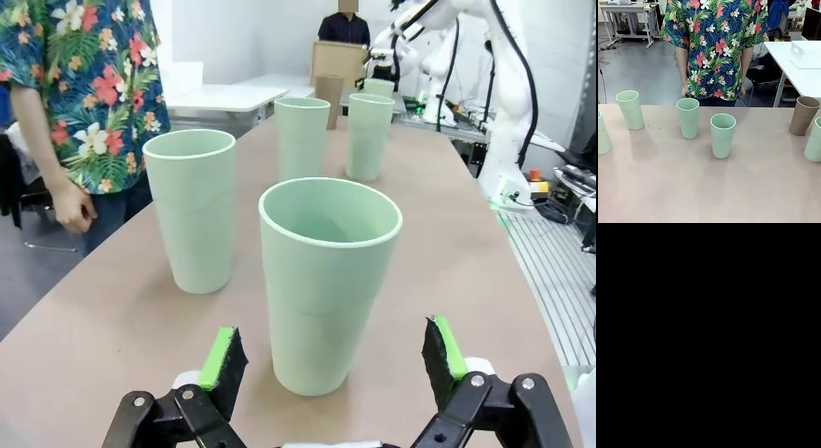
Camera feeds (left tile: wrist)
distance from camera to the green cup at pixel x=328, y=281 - 18.0 centimeters.
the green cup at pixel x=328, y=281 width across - 7.3 centimeters.
